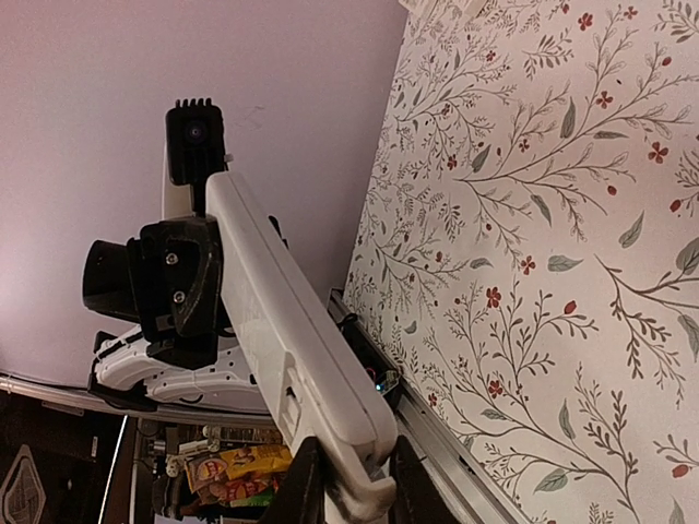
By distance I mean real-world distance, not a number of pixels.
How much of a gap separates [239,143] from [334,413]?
580 millimetres

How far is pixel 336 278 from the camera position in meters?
0.69

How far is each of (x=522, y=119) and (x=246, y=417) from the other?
0.70 metres

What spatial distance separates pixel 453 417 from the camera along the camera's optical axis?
1.048 ft

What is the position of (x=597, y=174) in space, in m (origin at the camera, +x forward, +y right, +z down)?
(0.213, 0.169, -0.059)

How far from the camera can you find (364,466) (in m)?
0.07

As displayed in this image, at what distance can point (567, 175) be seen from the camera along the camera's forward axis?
239 mm

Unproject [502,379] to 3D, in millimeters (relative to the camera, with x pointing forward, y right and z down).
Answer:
(273, 122, 96)

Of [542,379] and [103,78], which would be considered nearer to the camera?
[542,379]

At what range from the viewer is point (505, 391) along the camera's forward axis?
0.878ft

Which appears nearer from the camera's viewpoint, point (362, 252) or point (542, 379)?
point (542, 379)

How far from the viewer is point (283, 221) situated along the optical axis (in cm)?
63.7

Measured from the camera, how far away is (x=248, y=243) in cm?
11.9

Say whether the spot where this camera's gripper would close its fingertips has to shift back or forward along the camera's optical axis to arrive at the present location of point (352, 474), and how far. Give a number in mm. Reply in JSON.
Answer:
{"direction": "back", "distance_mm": 21}

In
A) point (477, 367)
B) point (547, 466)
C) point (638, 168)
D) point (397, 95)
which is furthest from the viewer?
point (397, 95)

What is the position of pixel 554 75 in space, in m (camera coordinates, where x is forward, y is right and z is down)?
(0.253, 0.168, -0.153)

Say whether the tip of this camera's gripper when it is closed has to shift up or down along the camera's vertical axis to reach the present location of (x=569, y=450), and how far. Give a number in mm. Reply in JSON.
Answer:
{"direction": "down", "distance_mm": 75}

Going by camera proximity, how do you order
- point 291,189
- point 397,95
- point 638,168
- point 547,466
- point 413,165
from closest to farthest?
point 638,168 < point 547,466 < point 413,165 < point 397,95 < point 291,189

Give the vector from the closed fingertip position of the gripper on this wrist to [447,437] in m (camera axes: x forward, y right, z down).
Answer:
(0.229, 0.090, 0.117)

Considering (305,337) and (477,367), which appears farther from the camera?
(477,367)

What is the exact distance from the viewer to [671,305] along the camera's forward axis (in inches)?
6.06

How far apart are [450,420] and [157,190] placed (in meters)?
0.54

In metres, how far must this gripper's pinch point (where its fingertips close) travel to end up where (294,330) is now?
0.04

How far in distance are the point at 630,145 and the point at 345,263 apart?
1.791 ft

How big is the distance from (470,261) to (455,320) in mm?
58

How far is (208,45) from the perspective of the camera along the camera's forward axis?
0.52m

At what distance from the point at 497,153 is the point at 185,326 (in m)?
0.29
